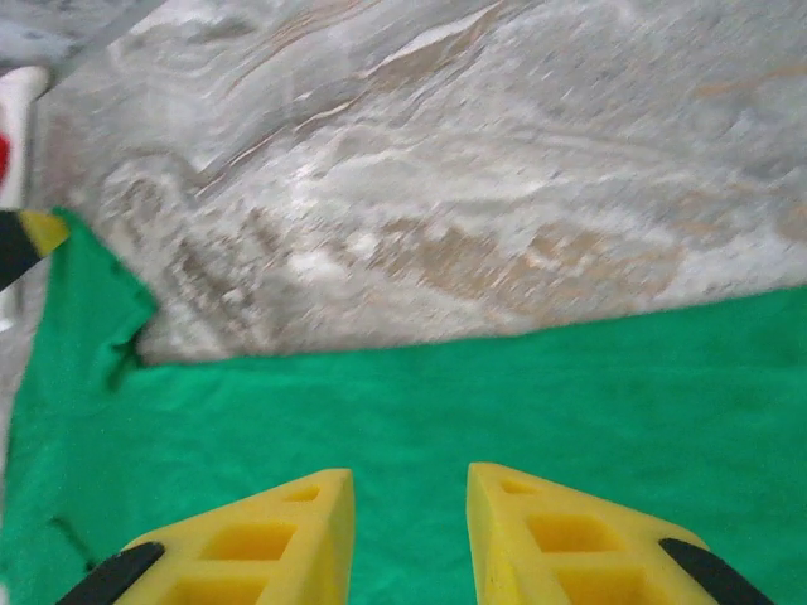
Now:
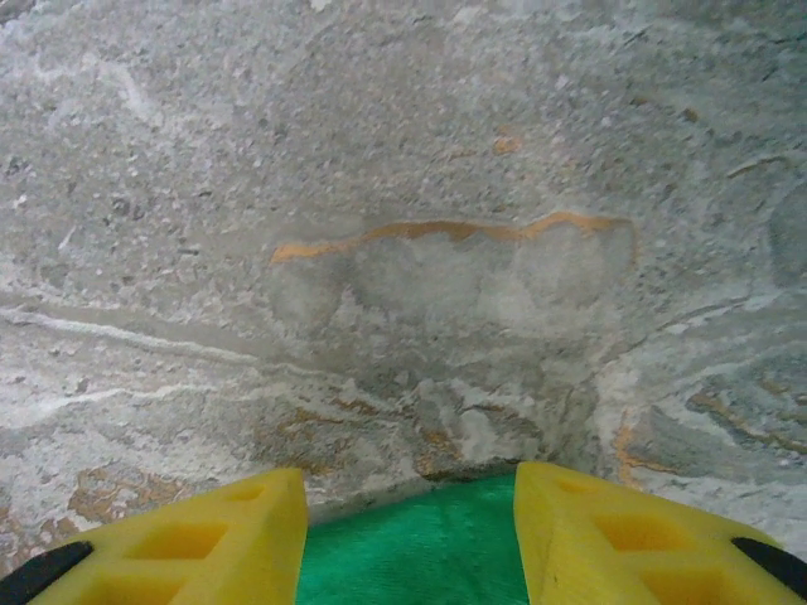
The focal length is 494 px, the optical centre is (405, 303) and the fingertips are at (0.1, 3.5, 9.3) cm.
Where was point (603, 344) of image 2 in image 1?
out of view
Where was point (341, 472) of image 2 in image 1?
[714, 233]
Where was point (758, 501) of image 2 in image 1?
out of view
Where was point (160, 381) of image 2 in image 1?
[603, 171]
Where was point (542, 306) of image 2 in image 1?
out of view
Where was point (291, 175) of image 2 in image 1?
[718, 44]
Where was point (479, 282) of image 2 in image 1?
out of view
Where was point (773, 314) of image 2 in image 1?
out of view
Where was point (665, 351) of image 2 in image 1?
out of view
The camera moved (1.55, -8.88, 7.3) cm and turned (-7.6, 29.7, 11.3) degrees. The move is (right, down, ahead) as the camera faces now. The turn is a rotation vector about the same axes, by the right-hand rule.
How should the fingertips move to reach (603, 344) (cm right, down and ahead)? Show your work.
Same point in image 1: out of view, so can't triangulate
Depth by eye ~ 9.3 cm
Right of the camera = (x - centre x) * depth / focal length = (603 - 405) * 9.3 / 494 = 3.7 cm
Down from the camera = (y - centre y) * depth / focal length = (344 - 303) * 9.3 / 494 = 0.8 cm
Offset = (right, down, depth) - fingertips = (3.7, 0.8, 9.3) - (0.1, 3.5, 9.3) = (3.6, -2.7, 0.0) cm
If I closed now, would that point be between the fingertips? no
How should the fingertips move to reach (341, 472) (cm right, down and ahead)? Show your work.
Same point in image 1: (714, 233)
Lens distortion: small
Corrected for the turn = (714, 233) rotated by (7.6, -29.7, -11.3) degrees = (408, 150)
Parallax in y = 150 - 472 = -322 px
Pixels from centre = 150 - 303 = -153 px
Depth = (focal length * move down - pixels from centre * move ahead) / parallax = (494 * (-8.88) - (-153) * 7.3) / (-322) = (-4386.72 - (-1116.9)) / (-322) = -3269.82 / (-322) = 10.2 cm
Right of the camera = (x - centre x) * depth / focal length = (341 - 405) * 10.2 / 494 = -1.3 cm
Down from the camera = (y - centre y) * depth / focal length = (472 - 303) * 10.2 / 494 = 3.5 cm
Offset = (right, down, depth) - fingertips = (-1.3, 3.5, 10.2) - (0.1, 3.5, 9.3) = (-1.4, 0.0, 0.9) cm
If I closed now, would that point be between the fingertips? maybe
